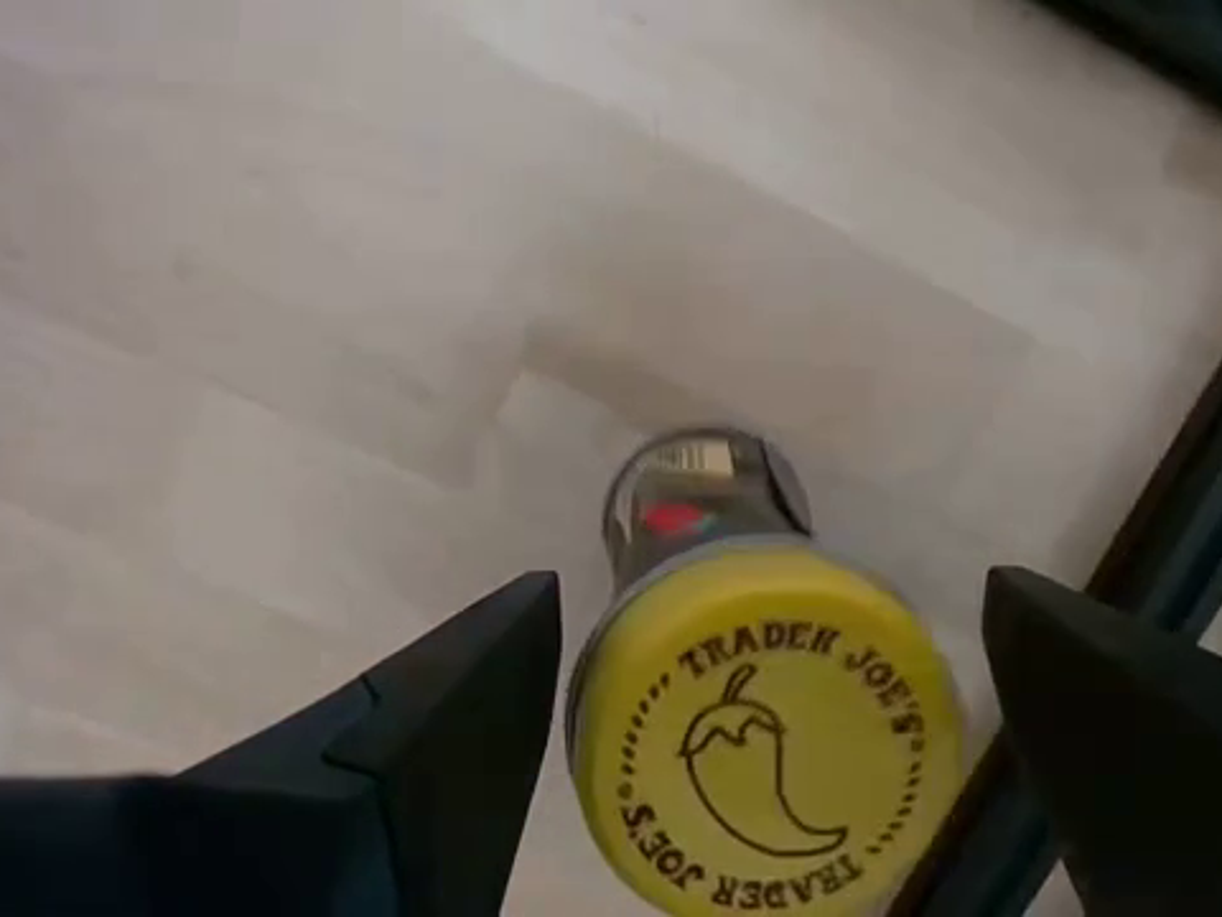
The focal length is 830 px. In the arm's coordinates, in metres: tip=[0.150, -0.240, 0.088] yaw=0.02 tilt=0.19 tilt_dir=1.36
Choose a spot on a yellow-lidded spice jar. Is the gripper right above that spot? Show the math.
Yellow-lidded spice jar: at (759, 722)
Spot straight below the gripper: (768, 602)
Offset right in the image ≈ -0.002 m
Offset up in the image ≈ -0.010 m
Image right, in the arm's axes = (cos(yaw), sin(yaw)) = (cos(0.02), sin(0.02)) = (1.000, 0.020)
Image up, in the arm's axes = (-sin(yaw), cos(yaw)) = (-0.020, 1.000)
Move = offset right × image right + offset up × image up = -0.002 × (1.000, 0.020) + (-0.010) × (-0.020, 1.000) = (-0.002, -0.010) m
Goal = tip + move = (0.150, -0.240) + (-0.002, -0.010) = (0.148, -0.250) m
Length of the move = √((-0.002)² + (-0.010)²) = 0.010 m
Lined up (within 0.02 m)? 0.010 < 0.02, so yes
